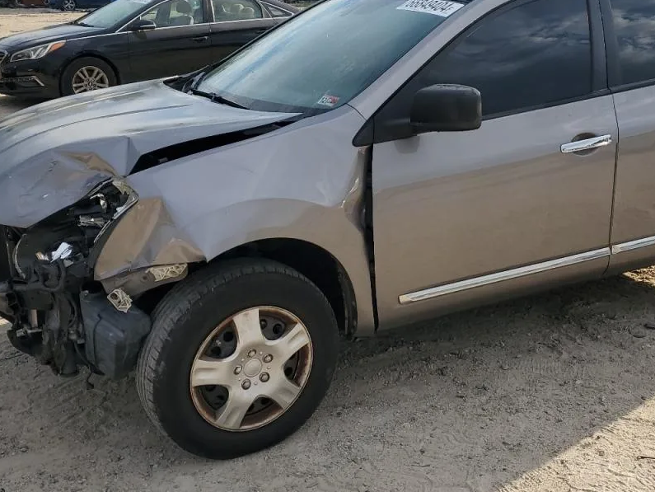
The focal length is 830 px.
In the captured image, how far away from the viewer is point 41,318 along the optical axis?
3423mm

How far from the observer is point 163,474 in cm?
332

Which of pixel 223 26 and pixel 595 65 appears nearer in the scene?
pixel 595 65

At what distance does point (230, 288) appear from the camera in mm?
3117

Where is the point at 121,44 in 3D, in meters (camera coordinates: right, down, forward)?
(-2.59, -2.54, 10.67)

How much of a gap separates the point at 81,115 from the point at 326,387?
5.31ft

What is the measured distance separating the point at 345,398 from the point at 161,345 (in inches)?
41.5

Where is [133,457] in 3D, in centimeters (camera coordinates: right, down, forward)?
(-77, 84, 344)

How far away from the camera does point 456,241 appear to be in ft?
11.6

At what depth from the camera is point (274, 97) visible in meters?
3.74

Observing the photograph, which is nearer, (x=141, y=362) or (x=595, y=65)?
(x=141, y=362)

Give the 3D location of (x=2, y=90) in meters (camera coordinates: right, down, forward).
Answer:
(-4.06, -1.96, 10.77)

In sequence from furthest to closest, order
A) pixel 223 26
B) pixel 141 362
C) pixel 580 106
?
pixel 223 26
pixel 580 106
pixel 141 362

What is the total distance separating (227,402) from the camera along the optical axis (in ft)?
10.7

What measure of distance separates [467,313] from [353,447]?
147 cm

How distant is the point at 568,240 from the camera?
3830 mm

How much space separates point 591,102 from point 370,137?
116 cm

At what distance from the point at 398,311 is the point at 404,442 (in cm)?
54

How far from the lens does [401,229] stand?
11.2 feet

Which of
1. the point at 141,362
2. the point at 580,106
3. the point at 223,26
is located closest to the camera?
the point at 141,362

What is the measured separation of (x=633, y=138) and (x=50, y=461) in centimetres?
289

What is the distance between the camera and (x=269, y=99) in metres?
3.74

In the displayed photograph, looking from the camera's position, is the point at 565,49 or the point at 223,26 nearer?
the point at 565,49
